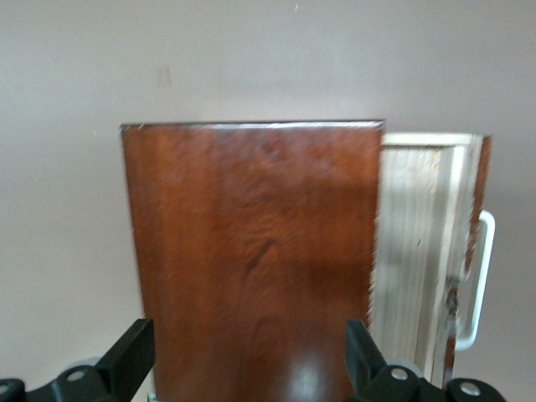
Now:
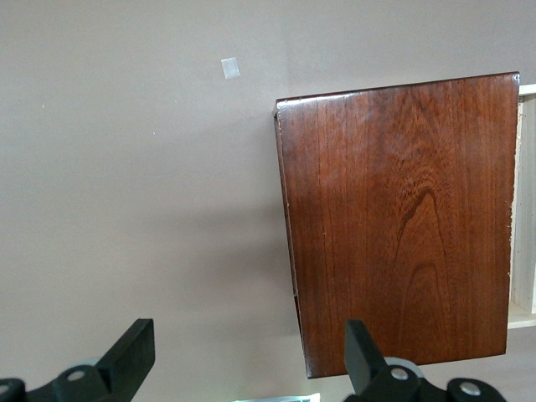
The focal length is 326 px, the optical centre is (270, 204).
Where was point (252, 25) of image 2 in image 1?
[186, 33]
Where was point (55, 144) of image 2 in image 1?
[15, 132]
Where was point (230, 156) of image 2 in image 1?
hidden
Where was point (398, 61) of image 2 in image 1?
[337, 82]
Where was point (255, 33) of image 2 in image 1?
[188, 42]
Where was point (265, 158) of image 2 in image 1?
hidden
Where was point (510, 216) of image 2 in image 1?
[370, 286]
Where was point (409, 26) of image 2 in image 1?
[353, 43]
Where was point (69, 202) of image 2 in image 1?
[25, 185]
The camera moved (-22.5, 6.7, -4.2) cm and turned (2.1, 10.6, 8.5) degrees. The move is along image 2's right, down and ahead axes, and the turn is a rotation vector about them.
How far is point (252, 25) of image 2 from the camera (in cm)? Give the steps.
Match in image 1: (186, 33)
Lens distortion: small
Corrected for the turn = (186, 33) rotated by (-2.1, -10.6, -8.5) degrees = (94, 55)
Shift in x = 94 − 252 = -158 px
Pixels from centre = 94 − 270 = -176 px
Depth = (focal length × move right − pixels from centre × move ahead) ÷ shift = (326 × (-22.5) − (-176) × (-4.2)) ÷ (-158) = (-7335 − 739.2) ÷ (-158) = -8074.2 ÷ (-158) = 51.1 cm
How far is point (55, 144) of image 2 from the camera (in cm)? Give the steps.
Match in image 1: (15, 132)
Lens distortion: small
Corrected for the turn = (15, 132) rotated by (-2.1, -10.6, -8.5) degrees = (-107, 182)
Shift in x = -107 − 55 = -162 px
Pixels from centre = -107 − 270 = -377 px
Depth = (focal length × move right − pixels from centre × move ahead) ÷ shift = (326 × (-22.5) − (-377) × (-4.2)) ÷ (-162) = (-7335 − 1583.4) ÷ (-162) = -8918.4 ÷ (-162) = 55.1 cm
